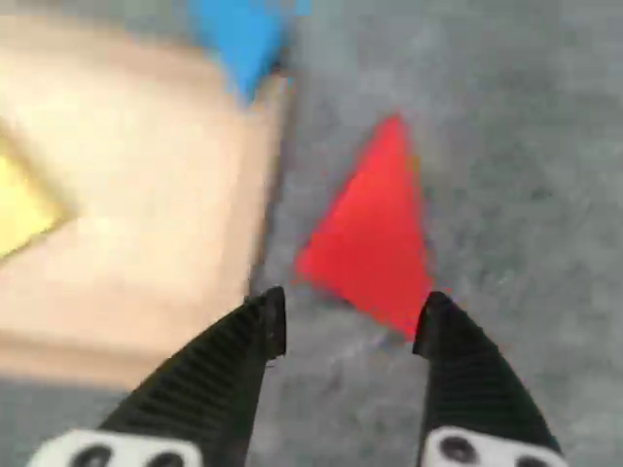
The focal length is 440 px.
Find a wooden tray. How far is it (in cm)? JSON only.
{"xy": [163, 164], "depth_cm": 15.3}
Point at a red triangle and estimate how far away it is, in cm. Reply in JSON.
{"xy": [364, 253], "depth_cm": 16.9}
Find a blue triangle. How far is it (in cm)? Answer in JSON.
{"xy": [243, 29], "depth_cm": 13.7}
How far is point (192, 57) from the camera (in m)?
0.142
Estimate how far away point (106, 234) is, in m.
0.155
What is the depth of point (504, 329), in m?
0.198
